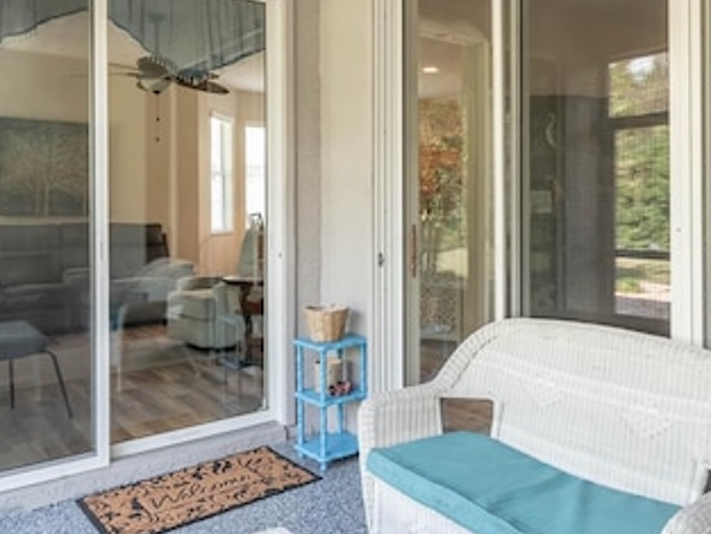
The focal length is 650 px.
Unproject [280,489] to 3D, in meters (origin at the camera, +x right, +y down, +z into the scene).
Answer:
(-0.31, 1.01, 3.29)

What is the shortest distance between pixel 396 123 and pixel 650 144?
5.30 feet

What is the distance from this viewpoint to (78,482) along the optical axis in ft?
11.2

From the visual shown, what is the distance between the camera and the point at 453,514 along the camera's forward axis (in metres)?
1.91

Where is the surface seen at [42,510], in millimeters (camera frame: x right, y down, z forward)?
(-1328, 1032, 3316)

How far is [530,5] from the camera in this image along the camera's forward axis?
2472mm

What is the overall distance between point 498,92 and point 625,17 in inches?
25.6

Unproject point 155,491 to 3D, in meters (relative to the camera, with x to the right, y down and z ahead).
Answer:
(-0.88, 1.01, 3.38)

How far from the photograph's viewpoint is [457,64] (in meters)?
3.75

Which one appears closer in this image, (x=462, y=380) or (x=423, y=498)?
(x=423, y=498)

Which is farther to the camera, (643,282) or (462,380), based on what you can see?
(462,380)

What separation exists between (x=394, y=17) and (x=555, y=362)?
2093 mm

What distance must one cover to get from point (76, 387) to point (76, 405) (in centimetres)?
8

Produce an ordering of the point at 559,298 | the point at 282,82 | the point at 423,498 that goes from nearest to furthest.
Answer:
the point at 423,498, the point at 559,298, the point at 282,82

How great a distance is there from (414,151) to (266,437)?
178 cm

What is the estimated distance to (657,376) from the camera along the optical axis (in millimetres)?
1910

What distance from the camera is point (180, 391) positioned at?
150 inches

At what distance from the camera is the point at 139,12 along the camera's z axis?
3.41 m

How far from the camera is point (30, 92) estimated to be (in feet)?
10.5

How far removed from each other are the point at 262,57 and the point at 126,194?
107cm

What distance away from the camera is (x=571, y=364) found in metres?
2.18

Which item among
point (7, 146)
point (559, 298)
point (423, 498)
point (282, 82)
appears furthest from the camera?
point (282, 82)

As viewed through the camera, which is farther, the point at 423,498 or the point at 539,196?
the point at 539,196
